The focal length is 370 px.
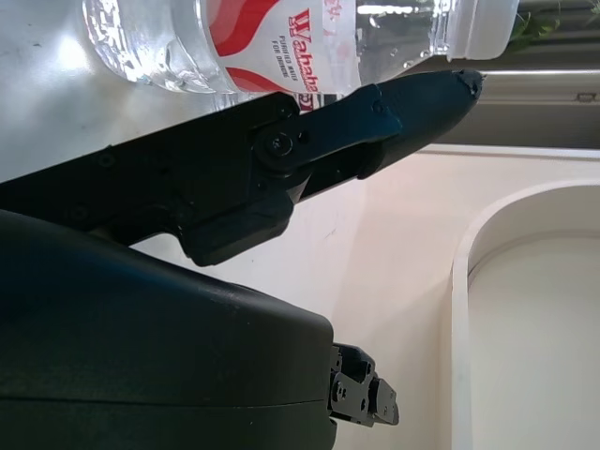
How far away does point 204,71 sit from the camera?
163 millimetres

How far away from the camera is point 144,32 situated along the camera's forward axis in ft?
0.497
